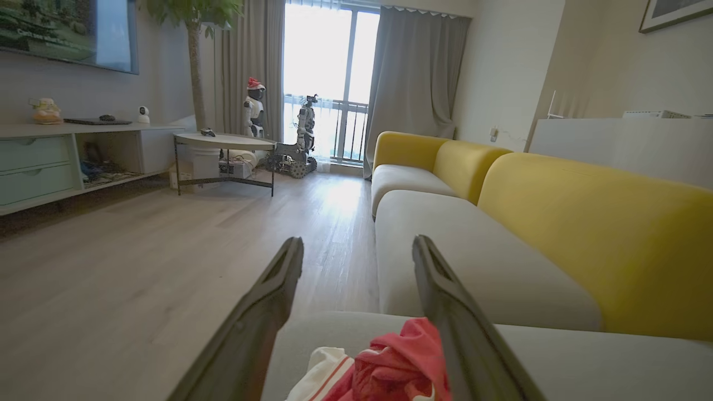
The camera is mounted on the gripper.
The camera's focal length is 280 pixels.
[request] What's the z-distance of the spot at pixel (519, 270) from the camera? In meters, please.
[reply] 0.800 m
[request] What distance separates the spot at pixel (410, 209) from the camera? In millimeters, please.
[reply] 1288 mm
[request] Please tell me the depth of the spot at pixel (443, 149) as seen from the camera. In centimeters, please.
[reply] 256.9 cm
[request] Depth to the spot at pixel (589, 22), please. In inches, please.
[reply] 61.4 in
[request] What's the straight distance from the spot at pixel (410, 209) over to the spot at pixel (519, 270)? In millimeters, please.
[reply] 560 mm
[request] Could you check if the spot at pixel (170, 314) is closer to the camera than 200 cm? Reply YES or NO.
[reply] YES
